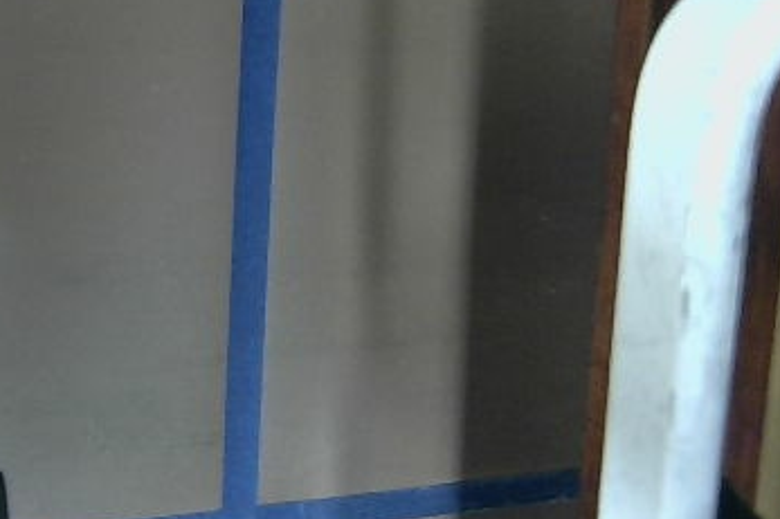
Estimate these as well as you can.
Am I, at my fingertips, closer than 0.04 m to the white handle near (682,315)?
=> no
